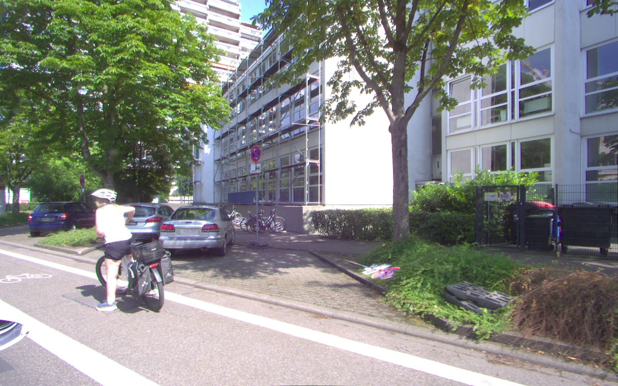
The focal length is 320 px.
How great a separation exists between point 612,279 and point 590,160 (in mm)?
10358

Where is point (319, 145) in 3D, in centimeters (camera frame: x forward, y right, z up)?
(1585, 50, 257)

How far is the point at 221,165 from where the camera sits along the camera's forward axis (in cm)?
3133

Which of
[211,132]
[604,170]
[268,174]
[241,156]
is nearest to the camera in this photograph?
[604,170]

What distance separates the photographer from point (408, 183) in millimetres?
7129

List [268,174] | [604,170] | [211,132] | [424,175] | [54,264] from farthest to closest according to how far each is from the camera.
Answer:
[211,132], [268,174], [424,175], [604,170], [54,264]

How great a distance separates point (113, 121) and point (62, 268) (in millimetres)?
8460

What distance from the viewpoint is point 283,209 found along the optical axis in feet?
55.8

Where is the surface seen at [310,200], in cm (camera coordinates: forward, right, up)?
(1713, 4, -7)

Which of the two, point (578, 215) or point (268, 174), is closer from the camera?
point (578, 215)

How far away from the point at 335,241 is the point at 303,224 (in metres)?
2.88

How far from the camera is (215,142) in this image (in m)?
31.1

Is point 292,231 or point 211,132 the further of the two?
point 211,132

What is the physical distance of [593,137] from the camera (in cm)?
1357

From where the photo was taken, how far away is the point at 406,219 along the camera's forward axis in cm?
706

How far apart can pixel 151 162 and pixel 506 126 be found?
2091cm

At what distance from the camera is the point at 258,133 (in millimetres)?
23044

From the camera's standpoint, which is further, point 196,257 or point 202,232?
point 196,257

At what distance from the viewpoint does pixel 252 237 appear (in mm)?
13901

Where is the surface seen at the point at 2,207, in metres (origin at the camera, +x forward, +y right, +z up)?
(22.93, -22.26, -0.63)

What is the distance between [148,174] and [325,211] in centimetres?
1297

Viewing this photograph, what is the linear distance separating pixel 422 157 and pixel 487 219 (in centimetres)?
929

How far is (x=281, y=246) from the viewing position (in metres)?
11.1
